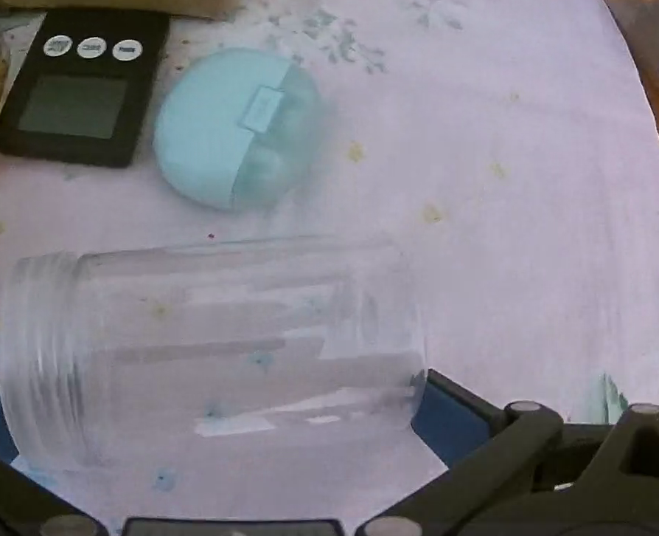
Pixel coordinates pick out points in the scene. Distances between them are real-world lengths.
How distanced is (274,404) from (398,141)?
4.19 inches

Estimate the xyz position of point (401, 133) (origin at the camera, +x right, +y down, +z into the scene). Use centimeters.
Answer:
(2.6, -4.7, 18.9)

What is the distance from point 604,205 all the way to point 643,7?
131mm

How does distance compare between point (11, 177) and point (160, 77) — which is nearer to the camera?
point (11, 177)

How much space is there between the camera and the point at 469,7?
0.224m

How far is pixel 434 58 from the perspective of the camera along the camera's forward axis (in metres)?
0.206

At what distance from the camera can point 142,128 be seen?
0.171 metres

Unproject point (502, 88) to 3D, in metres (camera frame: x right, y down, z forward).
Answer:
(0.072, -0.071, 0.207)

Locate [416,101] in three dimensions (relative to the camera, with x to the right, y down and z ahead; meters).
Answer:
(0.034, -0.061, 0.195)

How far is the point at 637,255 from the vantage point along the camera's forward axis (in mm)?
190

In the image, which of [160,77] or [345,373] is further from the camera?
[160,77]

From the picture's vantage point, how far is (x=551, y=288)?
0.580ft

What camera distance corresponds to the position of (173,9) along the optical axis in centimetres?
18.2

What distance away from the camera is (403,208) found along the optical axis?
0.177 m

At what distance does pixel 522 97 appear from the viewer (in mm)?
207

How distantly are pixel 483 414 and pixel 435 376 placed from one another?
1.04 inches

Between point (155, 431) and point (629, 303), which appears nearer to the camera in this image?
point (155, 431)

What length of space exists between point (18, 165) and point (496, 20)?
0.208 m

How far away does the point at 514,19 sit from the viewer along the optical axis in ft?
0.745

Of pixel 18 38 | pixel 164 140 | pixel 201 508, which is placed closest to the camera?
pixel 201 508

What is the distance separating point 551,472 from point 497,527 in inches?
1.34

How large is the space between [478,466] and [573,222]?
140 millimetres

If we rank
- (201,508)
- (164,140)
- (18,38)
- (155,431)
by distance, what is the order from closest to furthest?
1. (155,431)
2. (201,508)
3. (164,140)
4. (18,38)
